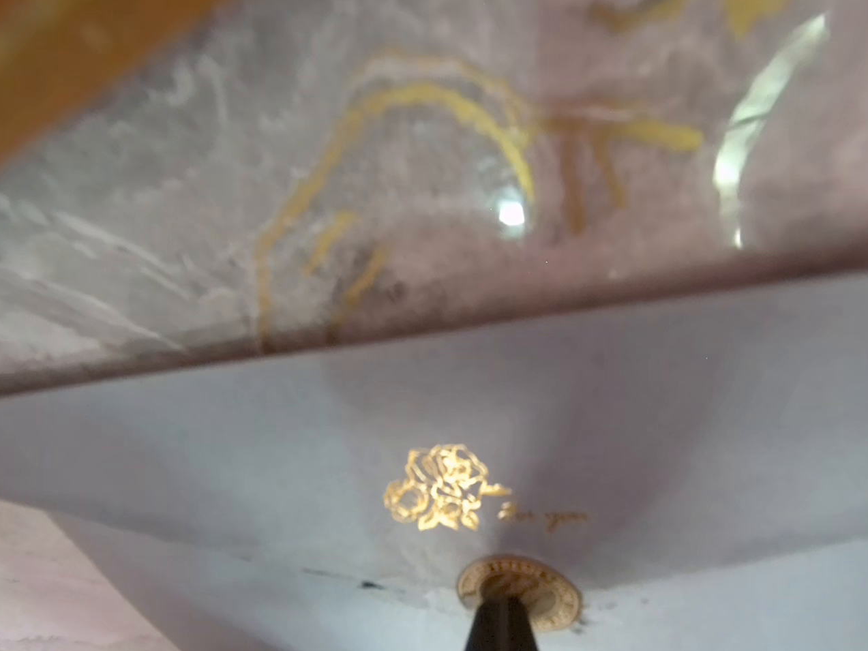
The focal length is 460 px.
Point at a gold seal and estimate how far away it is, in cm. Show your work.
Pixel: (554, 602)
Opposite edges: (463, 570), (582, 611)
Size in pixels = √((582 - 463)² + (611 - 570)²) = 126 px
Actual size ≈ 2.4 cm
Distance = focal length · actual size / size in pixels = 460 · 2.4 / 126 = 8.8 cm
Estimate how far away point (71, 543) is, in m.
0.116
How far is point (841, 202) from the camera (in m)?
0.048
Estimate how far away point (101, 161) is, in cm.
6.0
